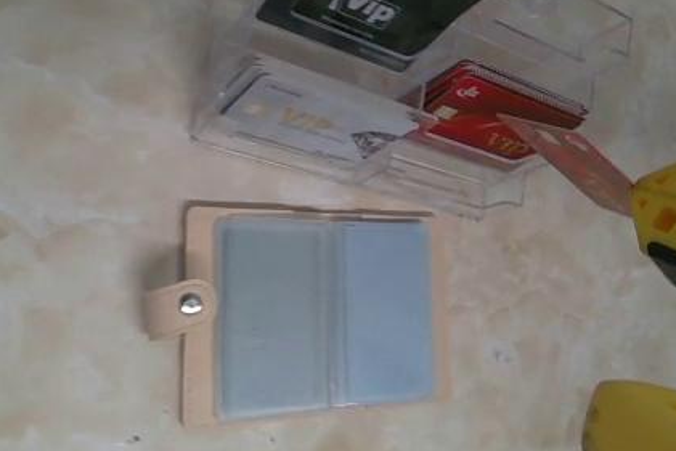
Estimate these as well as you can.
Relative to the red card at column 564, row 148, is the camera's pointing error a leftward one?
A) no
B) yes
B) yes
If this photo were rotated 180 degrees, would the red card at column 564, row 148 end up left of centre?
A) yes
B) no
A) yes
